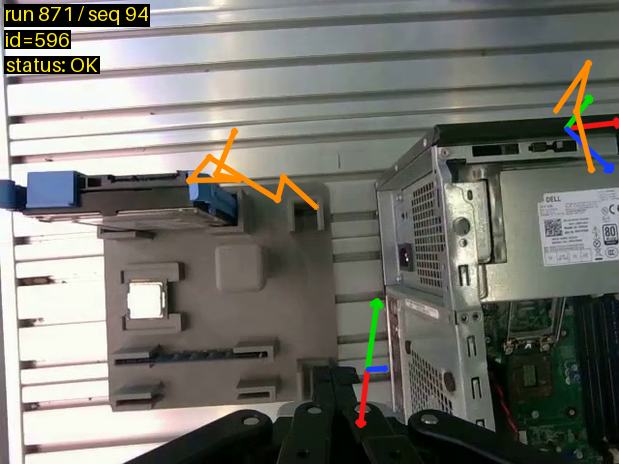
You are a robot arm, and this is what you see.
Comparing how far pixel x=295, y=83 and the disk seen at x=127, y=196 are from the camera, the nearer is the disk seen at x=127, y=196.
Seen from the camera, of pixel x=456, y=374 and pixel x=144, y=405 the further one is pixel x=144, y=405.
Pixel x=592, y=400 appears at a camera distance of 36 cm.
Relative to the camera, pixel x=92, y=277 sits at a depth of 37 cm.
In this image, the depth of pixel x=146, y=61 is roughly 38 cm.
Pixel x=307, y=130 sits 38 cm from the camera.
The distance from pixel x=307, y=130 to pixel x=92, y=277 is 25 cm.
